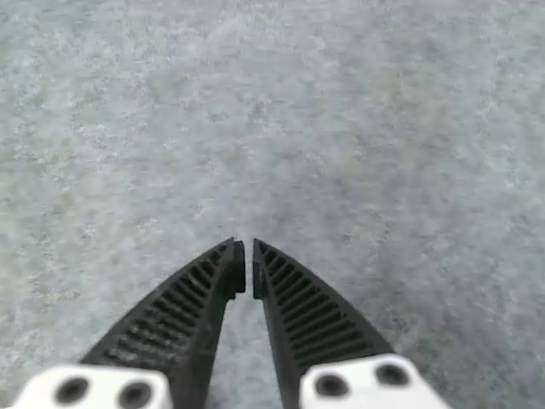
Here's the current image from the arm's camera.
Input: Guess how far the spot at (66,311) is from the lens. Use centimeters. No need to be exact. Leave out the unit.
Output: 17
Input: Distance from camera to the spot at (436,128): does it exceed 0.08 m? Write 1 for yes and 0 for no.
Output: 1
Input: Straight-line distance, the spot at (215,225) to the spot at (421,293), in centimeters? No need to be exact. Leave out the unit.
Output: 10
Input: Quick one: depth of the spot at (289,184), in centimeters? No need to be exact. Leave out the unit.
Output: 19
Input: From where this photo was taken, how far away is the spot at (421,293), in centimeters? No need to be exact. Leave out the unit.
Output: 17
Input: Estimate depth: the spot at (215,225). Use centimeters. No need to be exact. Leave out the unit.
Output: 18
